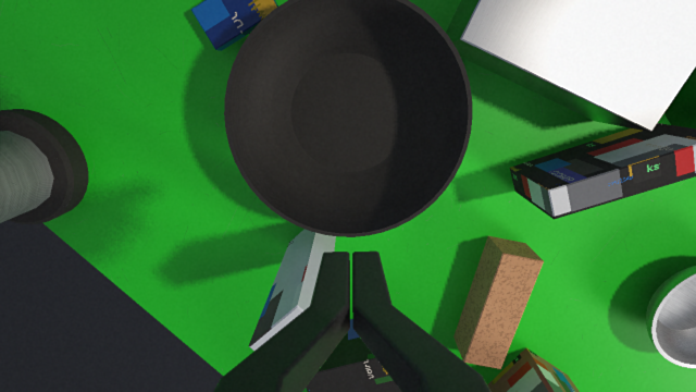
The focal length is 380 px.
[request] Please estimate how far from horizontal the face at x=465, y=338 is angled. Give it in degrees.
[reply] roughly 89 deg
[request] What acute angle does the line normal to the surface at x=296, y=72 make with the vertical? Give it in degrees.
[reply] roughly 33 deg
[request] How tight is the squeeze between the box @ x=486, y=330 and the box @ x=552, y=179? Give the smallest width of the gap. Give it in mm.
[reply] roughly 42 millimetres
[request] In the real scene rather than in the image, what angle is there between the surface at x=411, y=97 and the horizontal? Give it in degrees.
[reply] roughly 33 deg
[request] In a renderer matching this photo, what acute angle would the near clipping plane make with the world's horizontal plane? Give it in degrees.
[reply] roughly 18 deg
